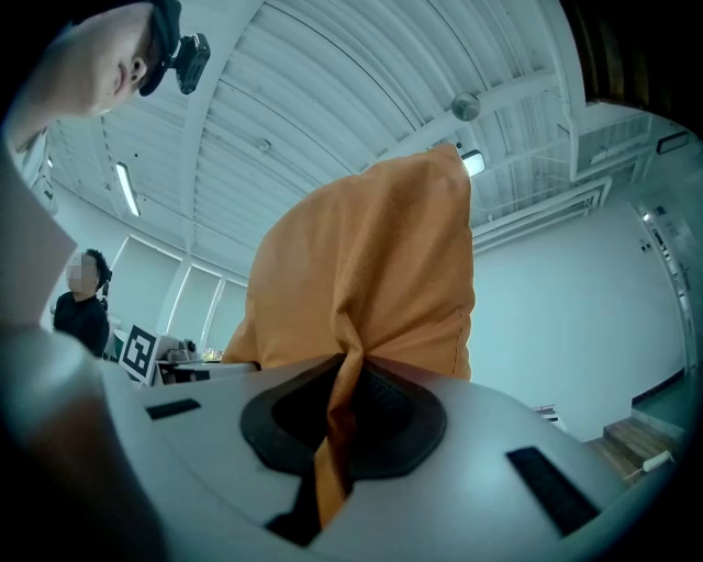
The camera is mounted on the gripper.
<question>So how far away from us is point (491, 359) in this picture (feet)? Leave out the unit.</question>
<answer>4.5</answer>
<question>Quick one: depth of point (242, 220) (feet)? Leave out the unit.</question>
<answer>7.3</answer>
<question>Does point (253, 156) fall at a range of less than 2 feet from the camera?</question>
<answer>No.</answer>
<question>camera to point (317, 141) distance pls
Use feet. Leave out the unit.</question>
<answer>4.1</answer>
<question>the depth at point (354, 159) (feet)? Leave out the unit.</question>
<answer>4.7</answer>
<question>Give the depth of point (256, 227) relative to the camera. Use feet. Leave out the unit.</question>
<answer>7.8</answer>
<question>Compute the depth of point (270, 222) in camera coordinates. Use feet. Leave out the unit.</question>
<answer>7.4</answer>
